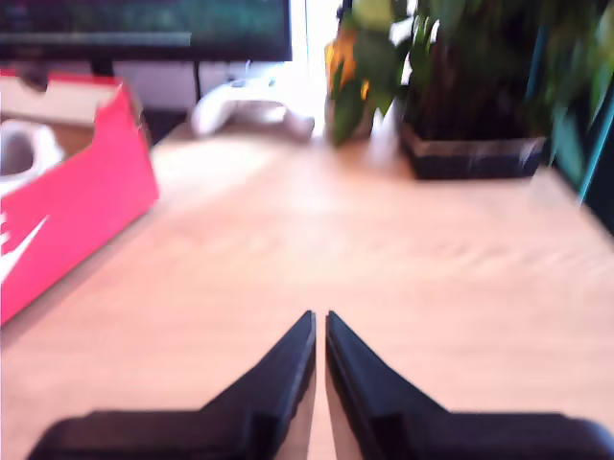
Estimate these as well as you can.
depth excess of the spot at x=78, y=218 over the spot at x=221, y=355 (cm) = 5.9
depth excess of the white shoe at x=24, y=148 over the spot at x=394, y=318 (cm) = 4.8
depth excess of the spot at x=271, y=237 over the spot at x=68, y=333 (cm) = 8.1
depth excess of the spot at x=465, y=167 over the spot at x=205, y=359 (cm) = 15.1
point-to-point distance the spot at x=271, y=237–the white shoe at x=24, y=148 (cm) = 20.2
